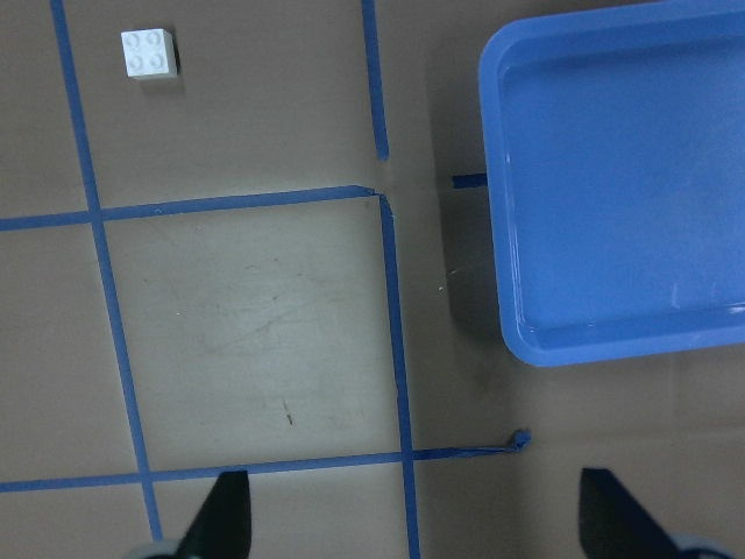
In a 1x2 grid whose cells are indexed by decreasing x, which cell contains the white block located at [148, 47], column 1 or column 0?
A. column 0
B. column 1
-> B
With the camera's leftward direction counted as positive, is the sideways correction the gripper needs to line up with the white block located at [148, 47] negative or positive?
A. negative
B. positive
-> B
